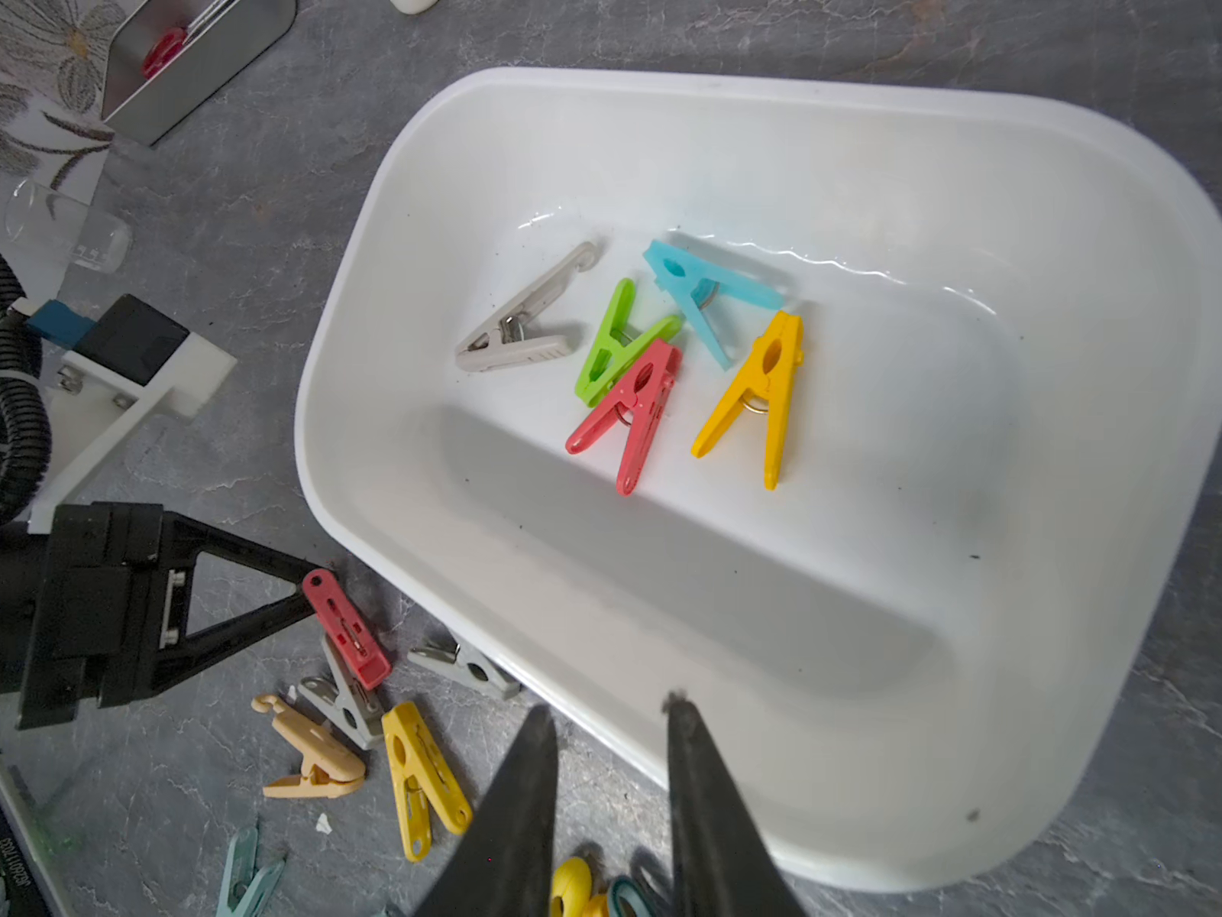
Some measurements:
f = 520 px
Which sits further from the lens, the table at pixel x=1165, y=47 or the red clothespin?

The red clothespin

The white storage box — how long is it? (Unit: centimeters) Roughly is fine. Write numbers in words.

Twenty-four centimetres

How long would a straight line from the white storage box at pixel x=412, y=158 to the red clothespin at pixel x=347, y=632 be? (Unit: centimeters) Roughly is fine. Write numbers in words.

Nineteen centimetres

